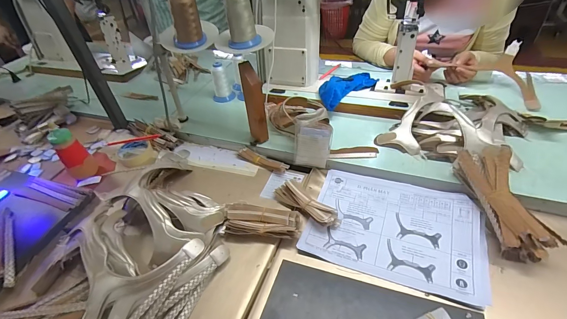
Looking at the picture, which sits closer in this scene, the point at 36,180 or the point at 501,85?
the point at 36,180

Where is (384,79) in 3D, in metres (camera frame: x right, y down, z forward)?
(0.299, -0.237, 0.868)

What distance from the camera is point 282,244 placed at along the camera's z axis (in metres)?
0.55

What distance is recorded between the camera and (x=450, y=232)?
1.720 feet

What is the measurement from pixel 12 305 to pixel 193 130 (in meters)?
0.49

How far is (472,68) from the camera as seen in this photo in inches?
32.49

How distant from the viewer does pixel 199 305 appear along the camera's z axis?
472mm

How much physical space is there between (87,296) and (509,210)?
2.278 ft

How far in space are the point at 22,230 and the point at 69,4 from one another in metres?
1.50

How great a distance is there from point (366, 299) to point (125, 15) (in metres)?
1.28

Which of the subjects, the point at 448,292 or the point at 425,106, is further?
the point at 425,106

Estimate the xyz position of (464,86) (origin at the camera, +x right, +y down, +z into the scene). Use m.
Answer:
(0.531, -0.214, 0.859)

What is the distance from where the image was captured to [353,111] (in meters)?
0.79

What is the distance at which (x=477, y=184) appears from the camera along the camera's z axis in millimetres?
529

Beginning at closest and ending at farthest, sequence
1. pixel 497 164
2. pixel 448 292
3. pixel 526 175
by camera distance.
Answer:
pixel 448 292 → pixel 497 164 → pixel 526 175

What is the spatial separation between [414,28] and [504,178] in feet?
1.38

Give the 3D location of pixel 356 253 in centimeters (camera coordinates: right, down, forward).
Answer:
(12.9, 16.7, 51.9)

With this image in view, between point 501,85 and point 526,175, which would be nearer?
point 526,175

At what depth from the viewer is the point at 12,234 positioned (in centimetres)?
59.2

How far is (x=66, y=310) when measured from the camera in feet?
1.53

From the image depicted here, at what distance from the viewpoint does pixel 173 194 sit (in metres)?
0.60

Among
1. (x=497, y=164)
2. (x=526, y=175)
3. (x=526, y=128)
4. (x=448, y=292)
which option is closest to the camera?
(x=448, y=292)

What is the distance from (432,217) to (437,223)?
0.50 inches
